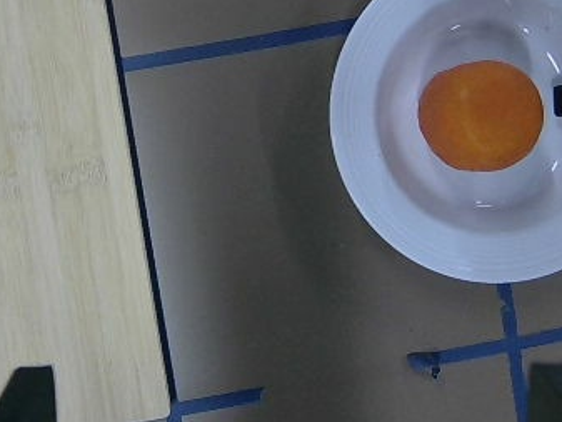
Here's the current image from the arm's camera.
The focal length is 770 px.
- What planar move lines the claw up with the orange seen at [481, 115], no forward motion? Measure in inches. Roughly is fine. Leave out the unit. Positive means right and down.
= [5, -1]
- Compute the lateral displacement of the round plate seen at [387, 187] from the center of the fingertips. Measure in inches. Roughly is fine. Leave out the unit. Positive means right.
= 4
- How far ahead of the fingertips is the orange seen at [481, 115], measured along the gripper's pointing direction? Measure in inches. Roughly is fine. Leave out the unit.
= 12
